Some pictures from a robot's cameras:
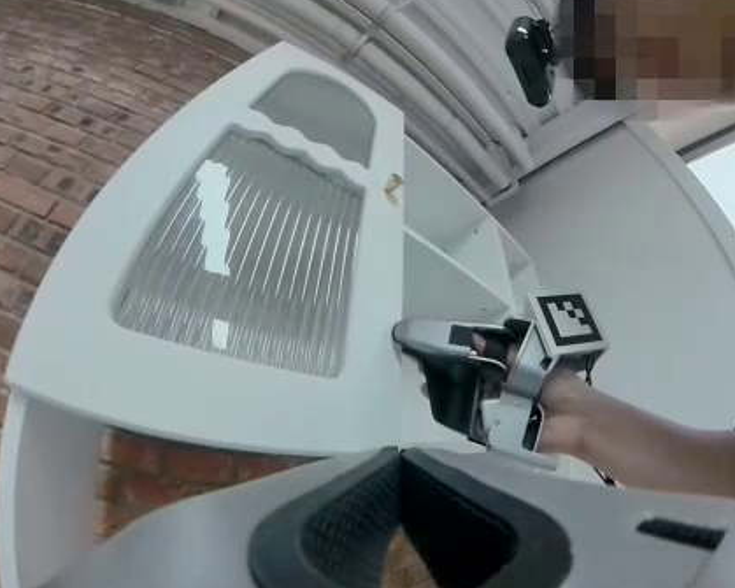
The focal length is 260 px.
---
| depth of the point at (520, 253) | 85.6 cm |
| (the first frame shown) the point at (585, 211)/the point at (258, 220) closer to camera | the point at (258, 220) |
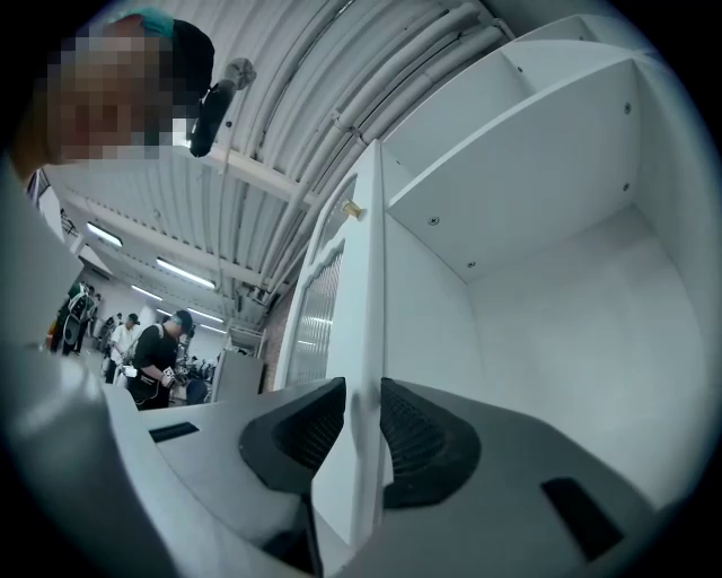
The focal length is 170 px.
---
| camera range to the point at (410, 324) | 14.9 cm |
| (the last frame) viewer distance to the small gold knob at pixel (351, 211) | 20.7 cm |
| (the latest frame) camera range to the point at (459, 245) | 23.5 cm |
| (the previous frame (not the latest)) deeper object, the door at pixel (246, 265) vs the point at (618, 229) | the point at (618, 229) |
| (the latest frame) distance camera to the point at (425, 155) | 35.8 cm |
